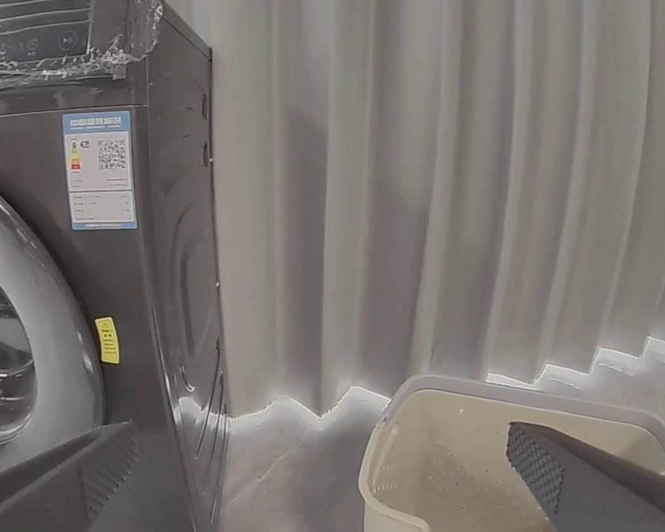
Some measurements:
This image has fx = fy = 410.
Question: Tell me the distance between the camera and pixel 80,219.
a. 342 mm
b. 46 mm
c. 90 mm
d. 176 mm
Answer: a. 342 mm

Question: Along the viewing direction, how far away is pixel 624,47?
a. 1384 mm
b. 427 mm
c. 2491 mm
d. 769 mm
Answer: d. 769 mm

Question: Depth reading at pixel 325,378?
a. 937 mm
b. 350 mm
c. 1532 mm
d. 573 mm
Answer: a. 937 mm

Question: Does pixel 630,427 lie farther from the camera than pixel 465,37?
a. Yes
b. No
Answer: b. No

Question: I'm wondering how far pixel 624,47 is from pixel 630,427.
a. 401 mm
b. 860 mm
Answer: b. 860 mm

